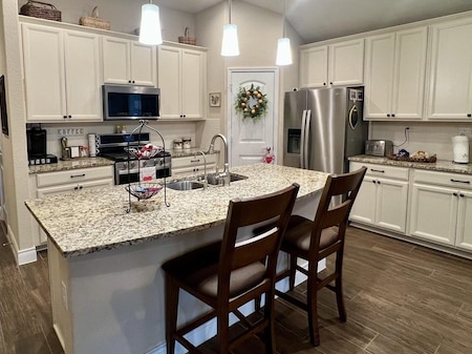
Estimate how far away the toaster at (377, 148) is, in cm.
391.6
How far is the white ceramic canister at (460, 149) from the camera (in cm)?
326.1
